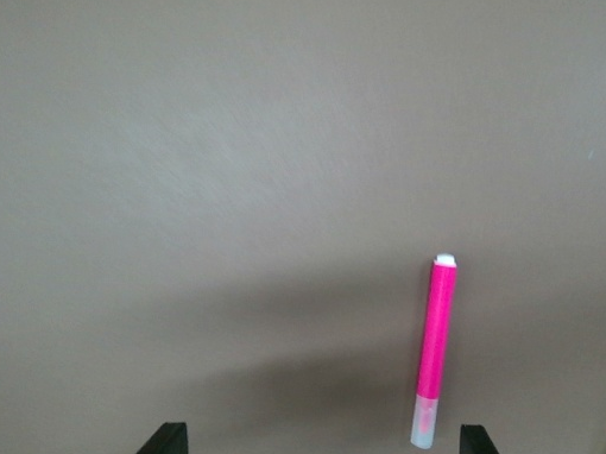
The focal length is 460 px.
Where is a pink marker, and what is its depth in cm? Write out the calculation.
Location: (443, 266)
Opposite edges: (419, 447), (446, 255)
Size in pixels = √((446 - 419)² + (447 - 255)²) = 194 px
Actual size ≈ 13.2 cm
Distance from the camera = focal length · actual size / size in pixels = 460 · 13.2 / 194 = 31.3 cm
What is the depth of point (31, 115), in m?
0.257
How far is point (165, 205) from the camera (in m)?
0.273
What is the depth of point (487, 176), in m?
0.300
